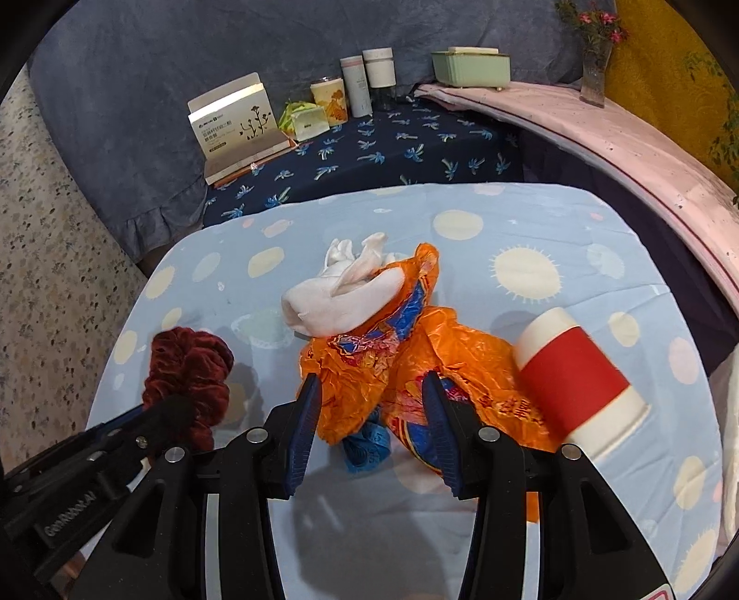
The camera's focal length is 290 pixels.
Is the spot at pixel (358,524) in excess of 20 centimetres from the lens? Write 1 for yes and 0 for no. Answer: 0
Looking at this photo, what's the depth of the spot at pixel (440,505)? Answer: 13.0 centimetres
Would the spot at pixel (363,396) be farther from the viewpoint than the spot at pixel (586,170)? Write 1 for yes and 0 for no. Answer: 0
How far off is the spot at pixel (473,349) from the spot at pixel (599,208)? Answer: 28.7 centimetres
